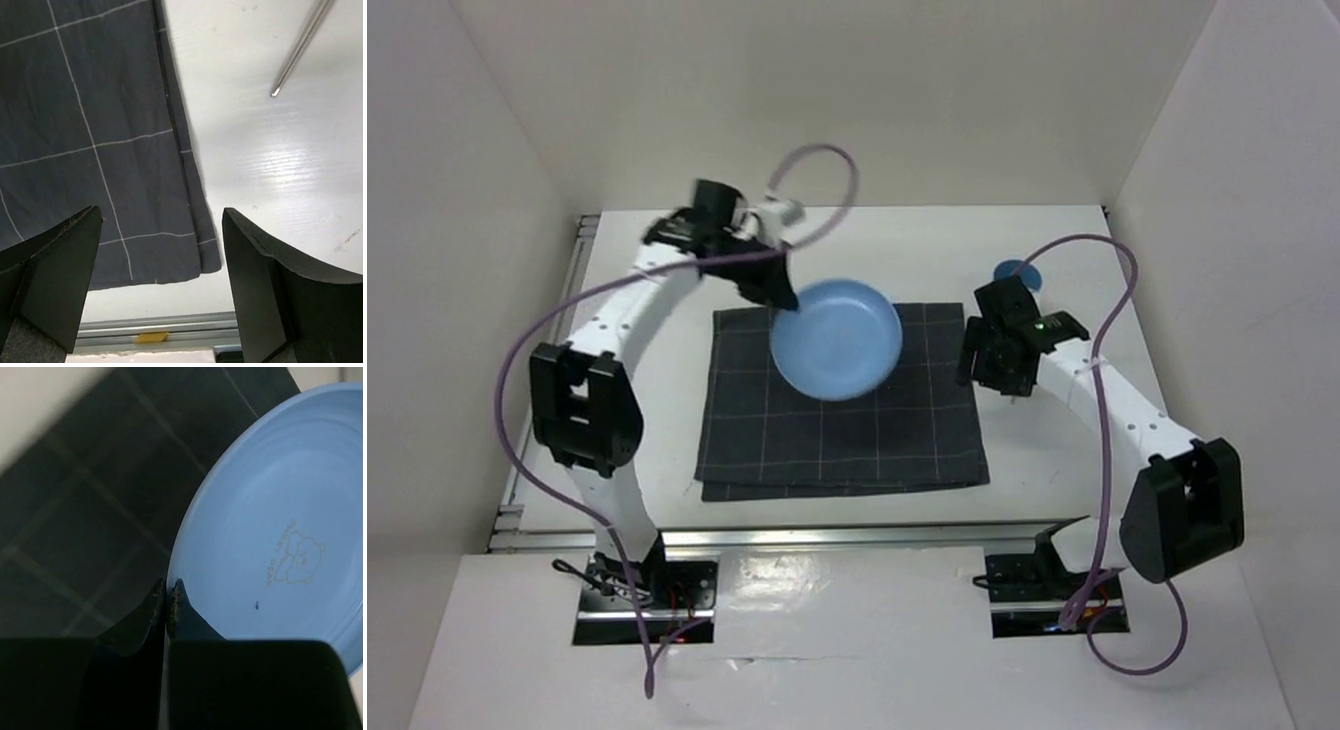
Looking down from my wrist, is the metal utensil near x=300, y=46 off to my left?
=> No
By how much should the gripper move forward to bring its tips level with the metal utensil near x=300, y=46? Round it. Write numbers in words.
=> Twelve centimetres
